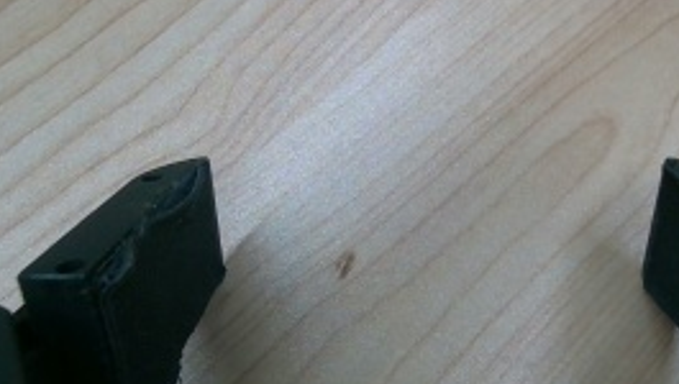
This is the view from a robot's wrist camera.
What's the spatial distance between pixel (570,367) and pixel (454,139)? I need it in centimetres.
about 4.9 cm
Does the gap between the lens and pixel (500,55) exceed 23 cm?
nope
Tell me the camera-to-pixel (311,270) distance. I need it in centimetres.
about 10.3 cm
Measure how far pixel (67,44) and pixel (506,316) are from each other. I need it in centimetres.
about 11.0 cm
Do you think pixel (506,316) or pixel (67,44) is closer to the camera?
pixel (506,316)
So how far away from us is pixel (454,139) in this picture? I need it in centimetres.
about 11.2 cm
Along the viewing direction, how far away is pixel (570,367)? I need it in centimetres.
about 9.1 cm
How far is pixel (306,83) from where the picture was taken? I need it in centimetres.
about 12.1 cm
